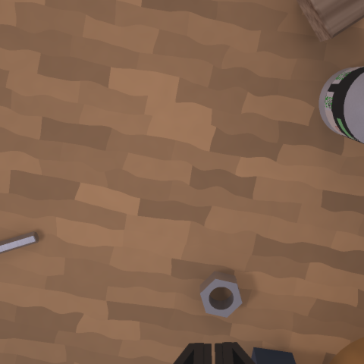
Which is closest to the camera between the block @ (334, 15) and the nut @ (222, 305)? the block
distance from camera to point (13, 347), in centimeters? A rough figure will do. 35 cm
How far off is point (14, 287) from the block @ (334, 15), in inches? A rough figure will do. 11 in
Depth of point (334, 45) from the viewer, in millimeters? 296 mm
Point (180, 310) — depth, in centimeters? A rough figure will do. 34 cm
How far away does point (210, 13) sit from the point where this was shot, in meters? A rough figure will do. 0.29 m
